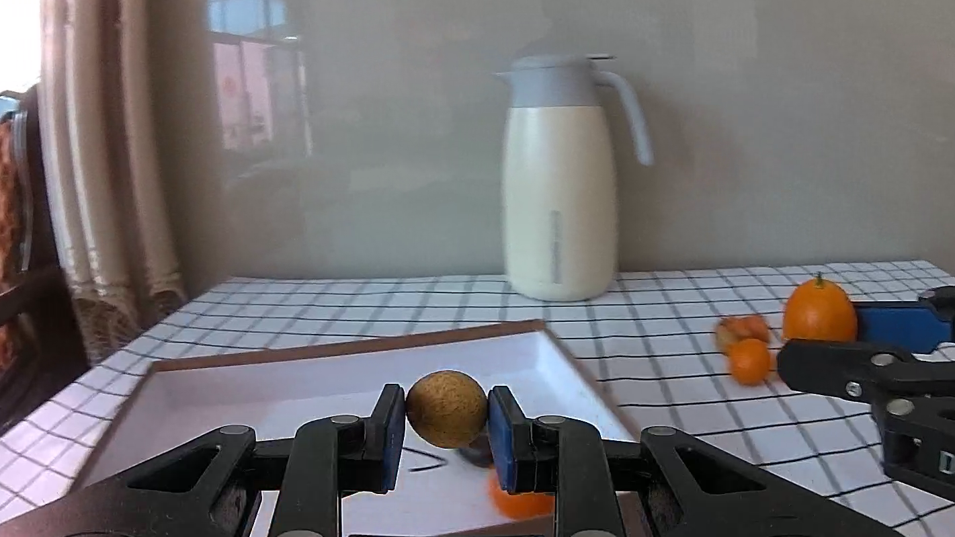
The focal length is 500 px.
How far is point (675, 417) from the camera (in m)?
0.337
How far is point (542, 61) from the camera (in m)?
0.498
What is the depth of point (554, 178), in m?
0.522
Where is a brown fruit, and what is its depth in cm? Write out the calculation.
Pixel: (445, 402)
Edges: (421, 437), (472, 379)
Size in pixels = sqrt((472 - 421)^2 + (437 - 379)^2) = 77 px
Physical size ≈ 2.3 cm
Depth = focal length * physical size / size in pixels = 500 * 2.3 / 77 = 14.9 cm
